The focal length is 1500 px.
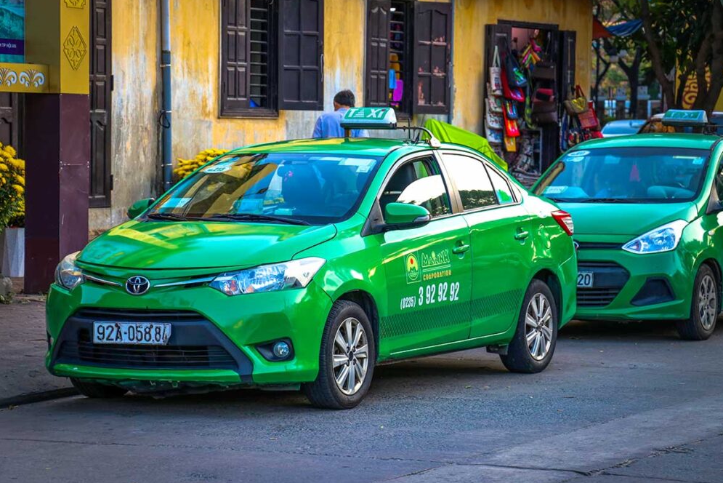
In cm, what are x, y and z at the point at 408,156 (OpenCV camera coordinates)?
(30, -55, 956)

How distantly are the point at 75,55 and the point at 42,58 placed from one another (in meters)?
0.30

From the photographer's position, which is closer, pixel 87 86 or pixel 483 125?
pixel 87 86

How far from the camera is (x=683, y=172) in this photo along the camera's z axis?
1311 cm

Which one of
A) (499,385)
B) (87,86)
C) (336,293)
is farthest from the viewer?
(87,86)

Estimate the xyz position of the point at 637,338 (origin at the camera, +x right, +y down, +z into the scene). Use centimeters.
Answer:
(232, 82, 1259)

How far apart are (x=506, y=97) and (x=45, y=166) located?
11.5m

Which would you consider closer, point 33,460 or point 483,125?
point 33,460

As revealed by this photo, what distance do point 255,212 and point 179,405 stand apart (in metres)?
1.25

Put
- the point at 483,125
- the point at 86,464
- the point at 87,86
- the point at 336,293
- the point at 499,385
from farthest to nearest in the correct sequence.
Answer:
the point at 483,125 → the point at 87,86 → the point at 499,385 → the point at 336,293 → the point at 86,464

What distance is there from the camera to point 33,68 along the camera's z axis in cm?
1348

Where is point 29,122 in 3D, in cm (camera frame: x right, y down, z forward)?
(-307, -110, 1382)

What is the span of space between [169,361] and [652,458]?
8.72ft

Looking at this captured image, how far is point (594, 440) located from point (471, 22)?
641 inches

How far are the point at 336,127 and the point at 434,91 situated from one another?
6.55 metres

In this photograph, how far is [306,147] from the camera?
973 centimetres

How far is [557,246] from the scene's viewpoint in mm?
10681

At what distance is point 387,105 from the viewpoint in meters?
22.1

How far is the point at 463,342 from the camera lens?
31.9 feet

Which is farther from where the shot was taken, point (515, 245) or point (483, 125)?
point (483, 125)

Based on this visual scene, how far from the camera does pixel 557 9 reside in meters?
25.3

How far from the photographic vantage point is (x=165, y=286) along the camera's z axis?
26.7 feet

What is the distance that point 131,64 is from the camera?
693 inches
